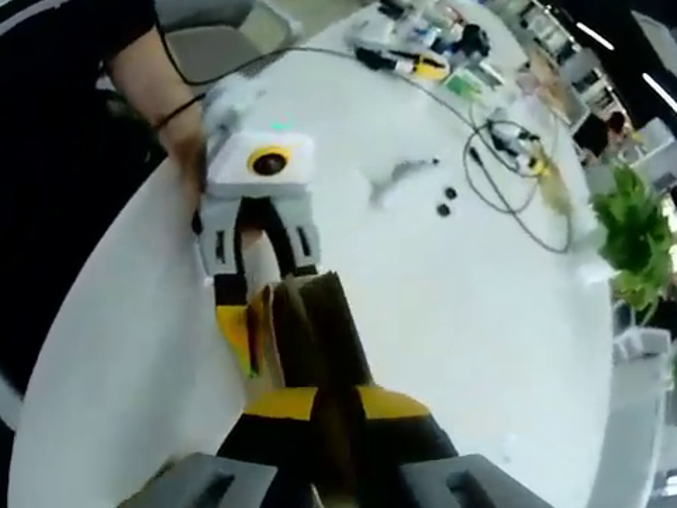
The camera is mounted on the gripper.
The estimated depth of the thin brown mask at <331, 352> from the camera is 4.7 in.
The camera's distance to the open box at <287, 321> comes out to 5.0 in.
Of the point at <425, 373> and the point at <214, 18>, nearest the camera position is the point at <425, 373>.
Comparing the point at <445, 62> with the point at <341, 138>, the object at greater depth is the point at <445, 62>.
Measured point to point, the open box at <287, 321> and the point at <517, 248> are 20.6 in apart.
